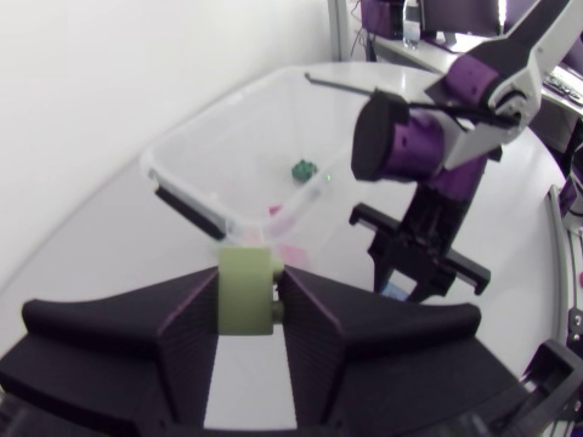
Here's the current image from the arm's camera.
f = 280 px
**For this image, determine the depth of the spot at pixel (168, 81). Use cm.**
The spot at pixel (168, 81) sits 55.8 cm from the camera.

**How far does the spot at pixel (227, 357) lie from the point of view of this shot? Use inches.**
The spot at pixel (227, 357) appears at a camera distance of 11.2 in.

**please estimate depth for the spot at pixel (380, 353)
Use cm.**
Relative to the camera, the spot at pixel (380, 353) sits at a depth of 4.2 cm.

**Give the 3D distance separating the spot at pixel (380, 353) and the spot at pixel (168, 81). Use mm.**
The 3D distance between the spot at pixel (380, 353) and the spot at pixel (168, 81) comes to 697 mm.

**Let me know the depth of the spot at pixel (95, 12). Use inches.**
The spot at pixel (95, 12) has a depth from the camera of 12.3 in.

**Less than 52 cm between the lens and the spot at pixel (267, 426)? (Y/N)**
Y

